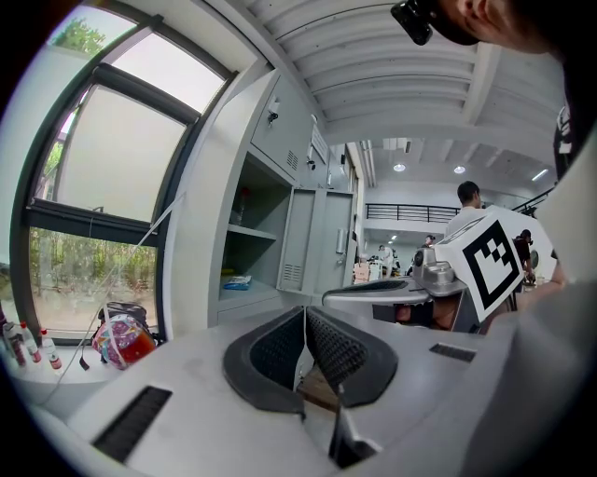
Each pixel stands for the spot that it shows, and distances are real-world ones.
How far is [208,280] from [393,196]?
7372mm

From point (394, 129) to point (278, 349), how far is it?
83.50 inches

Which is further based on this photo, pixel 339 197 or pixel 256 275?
pixel 256 275

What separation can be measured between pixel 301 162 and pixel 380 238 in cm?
669.2

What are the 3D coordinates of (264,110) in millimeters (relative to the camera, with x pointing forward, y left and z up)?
(367, 120, 427)

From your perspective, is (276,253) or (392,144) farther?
(392,144)

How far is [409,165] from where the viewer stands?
15.310 ft

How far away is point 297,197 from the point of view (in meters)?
0.56

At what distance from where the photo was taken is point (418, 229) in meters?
5.28

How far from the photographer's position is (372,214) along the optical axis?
6.24 meters

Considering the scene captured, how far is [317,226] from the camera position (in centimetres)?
52.1

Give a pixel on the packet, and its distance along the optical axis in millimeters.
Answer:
(235, 280), 448 millimeters

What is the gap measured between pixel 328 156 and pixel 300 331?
3.321 feet

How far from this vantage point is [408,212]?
18.153 feet

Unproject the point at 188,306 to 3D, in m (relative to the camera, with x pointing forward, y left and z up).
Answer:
(0.347, 0.349, -0.217)

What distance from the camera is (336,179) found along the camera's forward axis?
101.4 centimetres

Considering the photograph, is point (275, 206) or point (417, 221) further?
point (417, 221)

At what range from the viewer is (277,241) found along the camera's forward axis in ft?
1.90
